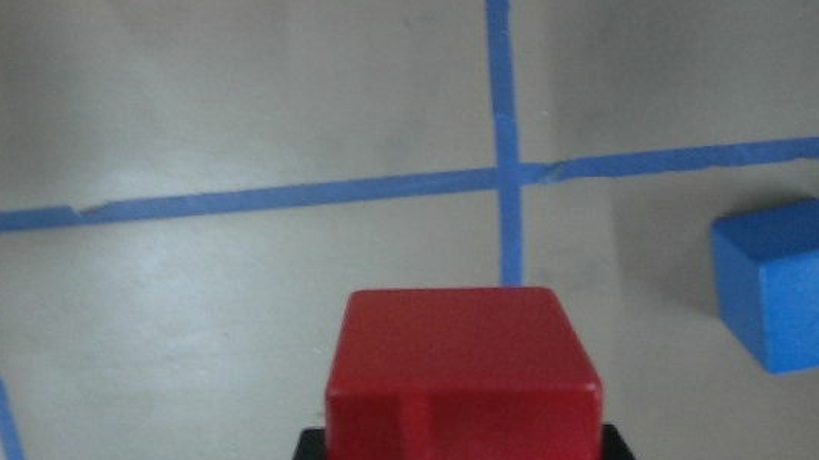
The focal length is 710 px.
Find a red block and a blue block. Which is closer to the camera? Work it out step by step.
Red block: pixel (464, 396), depth: about 12.7 cm
Blue block: pixel (802, 270), depth: about 26.4 cm
Compare the depths: 12.7 < 26.4
Answer: red block
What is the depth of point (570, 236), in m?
0.313
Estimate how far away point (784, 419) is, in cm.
33.9
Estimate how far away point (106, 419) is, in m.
0.343
